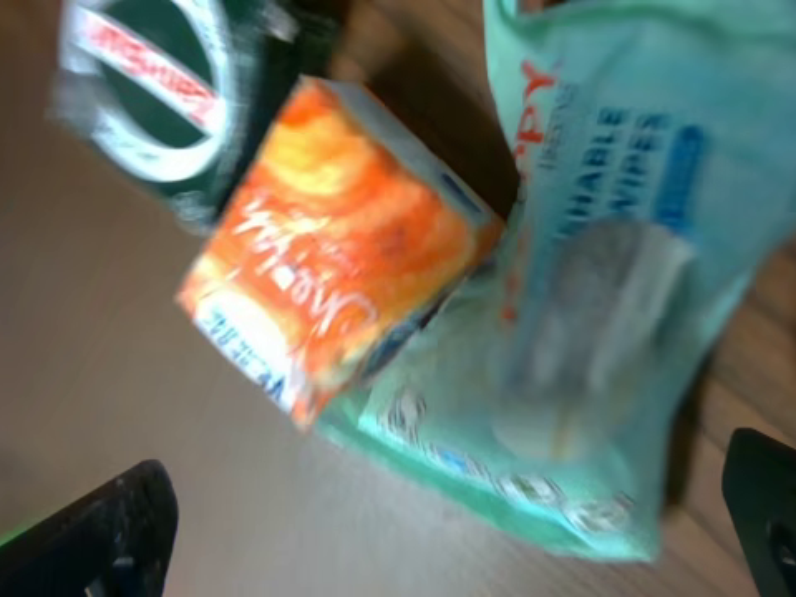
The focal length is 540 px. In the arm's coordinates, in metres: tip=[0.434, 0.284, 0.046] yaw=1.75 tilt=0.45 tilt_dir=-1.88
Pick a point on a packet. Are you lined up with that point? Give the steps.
Packet: pixel (359, 229)
Where the gripper would land: (457, 459)
Error right in the image: about -0.026 m
Error up in the image: about 0.043 m
Image right, in the arm's axes = (cos(yaw), sin(yaw)) = (cos(1.75), sin(1.75)) = (-0.178, 0.984)
Image up, in the arm's axes = (-sin(yaw), cos(yaw)) = (-0.984, -0.178)
Move = error right * image right + error up * image up = -0.026 * (-0.178, 0.984) + 0.043 * (-0.984, -0.178) = (-0.038, -0.033) m
New position = tip + move = (0.434, 0.284) + (-0.038, -0.033) = (0.396, 0.251) m
Distance to move = sqrt((-0.038)^2 + (-0.033)^2) = 0.050 m
Lined up (within 0.02 m)? 0.050 >= 0.02, so no
